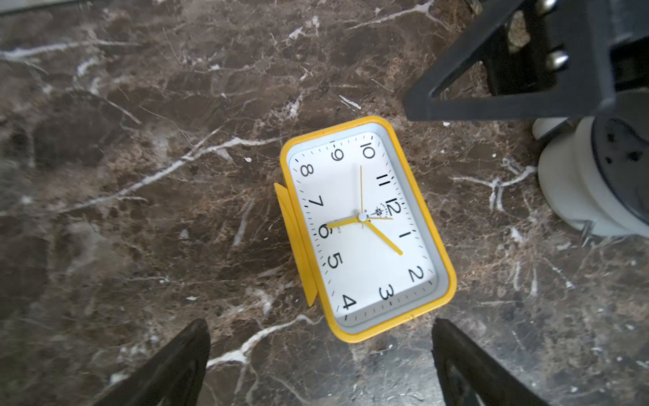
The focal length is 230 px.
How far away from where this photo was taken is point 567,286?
206mm

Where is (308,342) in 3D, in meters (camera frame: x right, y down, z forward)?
(-0.011, 0.105, 0.182)

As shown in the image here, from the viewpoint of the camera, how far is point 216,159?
0.21m

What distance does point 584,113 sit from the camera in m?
0.09

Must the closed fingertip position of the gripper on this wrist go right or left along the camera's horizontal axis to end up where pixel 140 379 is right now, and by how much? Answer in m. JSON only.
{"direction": "left", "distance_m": 0.051}

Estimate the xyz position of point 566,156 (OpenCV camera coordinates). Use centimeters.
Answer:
(21.3, -3.7, 19.6)

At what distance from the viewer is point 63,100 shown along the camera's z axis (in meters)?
0.22

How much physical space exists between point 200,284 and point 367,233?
0.14m

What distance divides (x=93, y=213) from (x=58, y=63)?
160 millimetres

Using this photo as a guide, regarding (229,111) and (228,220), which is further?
(229,111)

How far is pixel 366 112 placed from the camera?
0.780ft

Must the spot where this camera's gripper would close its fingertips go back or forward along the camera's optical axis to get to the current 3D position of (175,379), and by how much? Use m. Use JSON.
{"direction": "back", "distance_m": 0.022}

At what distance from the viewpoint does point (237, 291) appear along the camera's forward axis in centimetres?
18.8

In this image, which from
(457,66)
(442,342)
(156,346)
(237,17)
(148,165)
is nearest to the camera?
(442,342)

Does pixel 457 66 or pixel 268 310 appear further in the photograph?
pixel 268 310

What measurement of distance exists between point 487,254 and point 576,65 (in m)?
0.16

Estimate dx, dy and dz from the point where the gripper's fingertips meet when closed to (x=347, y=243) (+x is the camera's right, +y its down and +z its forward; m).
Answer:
(0.020, -0.020, 0.081)

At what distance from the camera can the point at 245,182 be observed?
0.693 ft

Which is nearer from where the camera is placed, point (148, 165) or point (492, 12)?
point (492, 12)

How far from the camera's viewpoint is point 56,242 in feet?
0.62

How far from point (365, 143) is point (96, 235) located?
241 mm

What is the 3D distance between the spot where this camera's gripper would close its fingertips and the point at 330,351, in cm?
10.6

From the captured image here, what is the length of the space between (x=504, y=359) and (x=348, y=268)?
5.99 inches

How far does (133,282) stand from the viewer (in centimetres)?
18.4

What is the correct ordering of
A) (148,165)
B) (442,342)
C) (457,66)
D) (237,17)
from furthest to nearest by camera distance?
(237,17) > (148,165) > (457,66) > (442,342)

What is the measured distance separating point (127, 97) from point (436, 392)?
37.1cm

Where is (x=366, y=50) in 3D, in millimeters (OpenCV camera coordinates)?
(51, -161, 257)
